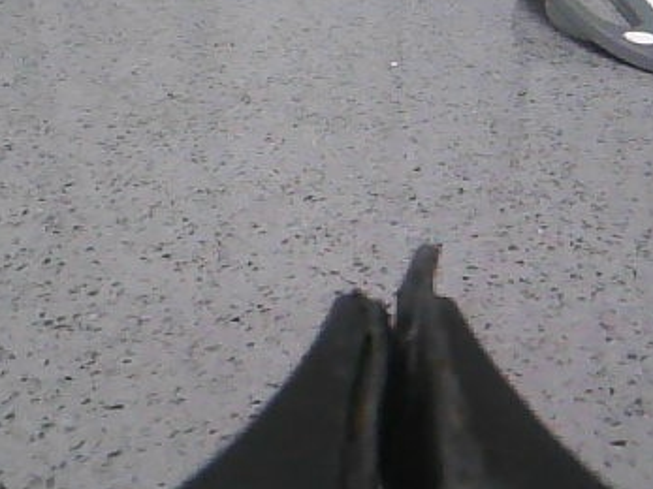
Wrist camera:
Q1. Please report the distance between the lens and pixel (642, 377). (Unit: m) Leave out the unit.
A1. 0.220

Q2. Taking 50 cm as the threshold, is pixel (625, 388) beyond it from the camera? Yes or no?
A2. no

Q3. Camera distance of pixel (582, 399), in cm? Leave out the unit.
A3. 21.5

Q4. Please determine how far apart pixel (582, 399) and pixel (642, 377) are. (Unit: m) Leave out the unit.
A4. 0.018

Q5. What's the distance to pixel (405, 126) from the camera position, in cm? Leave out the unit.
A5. 33.7

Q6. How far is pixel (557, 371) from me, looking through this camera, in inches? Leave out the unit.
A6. 8.8

